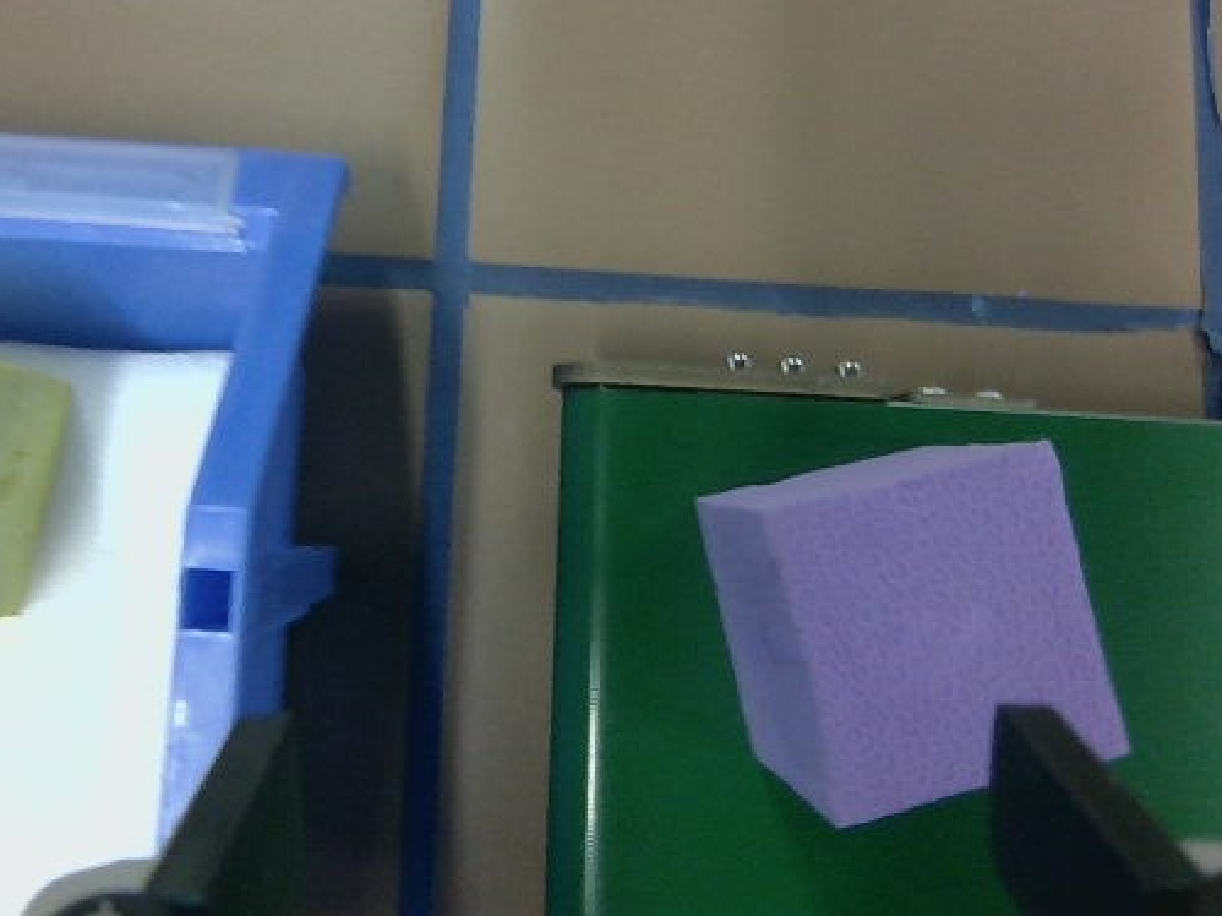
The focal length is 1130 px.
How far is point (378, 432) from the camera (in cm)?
33.4
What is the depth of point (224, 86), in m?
0.346
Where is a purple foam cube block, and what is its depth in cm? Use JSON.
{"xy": [902, 591], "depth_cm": 23.0}
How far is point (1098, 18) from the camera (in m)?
0.368
